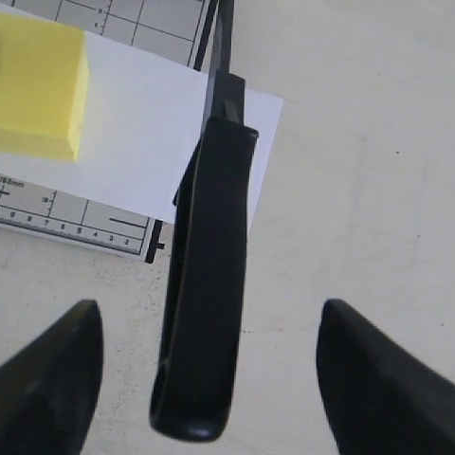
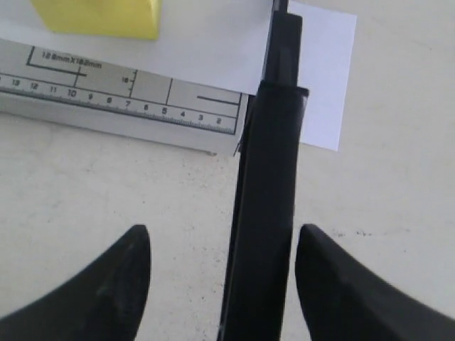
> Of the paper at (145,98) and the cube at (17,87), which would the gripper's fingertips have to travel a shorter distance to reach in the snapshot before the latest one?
The cube
